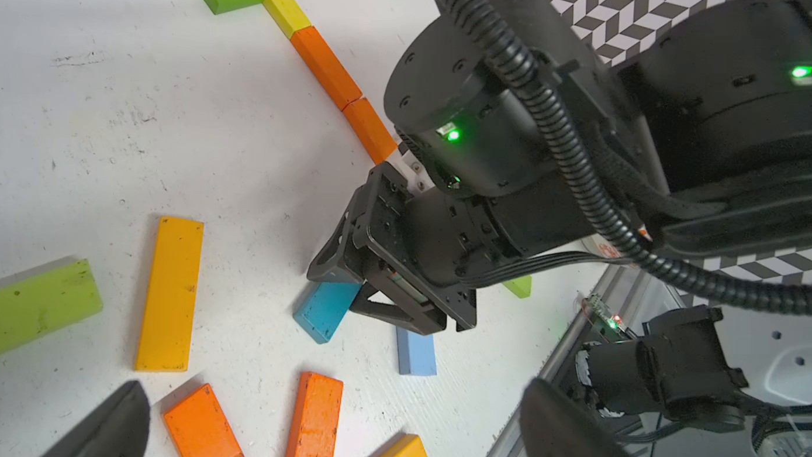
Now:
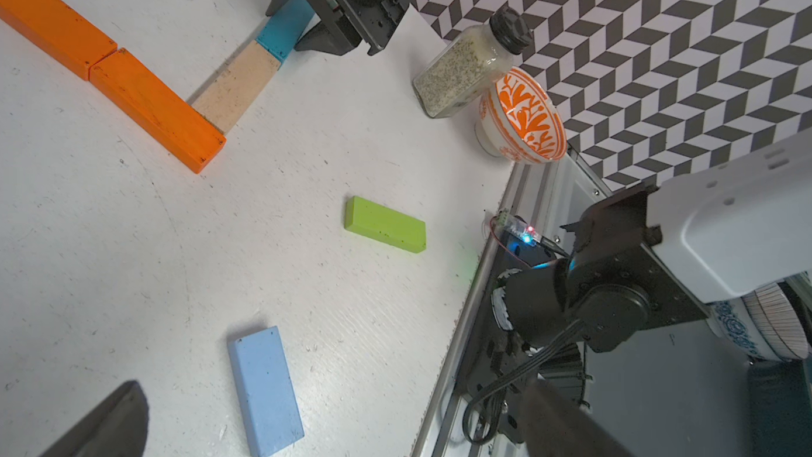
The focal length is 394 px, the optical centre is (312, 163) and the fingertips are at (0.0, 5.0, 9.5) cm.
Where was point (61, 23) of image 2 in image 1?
[338, 74]
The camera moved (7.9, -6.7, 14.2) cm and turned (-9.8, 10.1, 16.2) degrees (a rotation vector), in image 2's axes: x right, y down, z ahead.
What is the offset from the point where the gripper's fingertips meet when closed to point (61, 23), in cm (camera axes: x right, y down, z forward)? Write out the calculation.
Match in image 1: (338, 74)
Lens distortion: small
With the camera's turn undone = (338, 74) rotated by (9.8, -10.1, -16.2) degrees = (231, 5)
Shift in x = 231 − 61 = 170 px
Pixels from centre = 231 − 312 = -81 px
Depth = (focal length × move right − pixels from centre × move ahead) / shift = (394 × 7.9 − (-81) × 14.2) / 170 = (3112.6 − (-1150.2)) / 170 = 4262.8 / 170 = 25.1 cm
Right of the camera ≈ -16.2 cm
Down from the camera ≈ -8.4 cm
Offset = (right, down, depth) − fingertips = (-16.2, -8.4, 25.1) − (0.0, 5.0, 9.5) = (-16.2, -13.4, 15.6) cm
If I closed now, would that point be between the fingertips? no
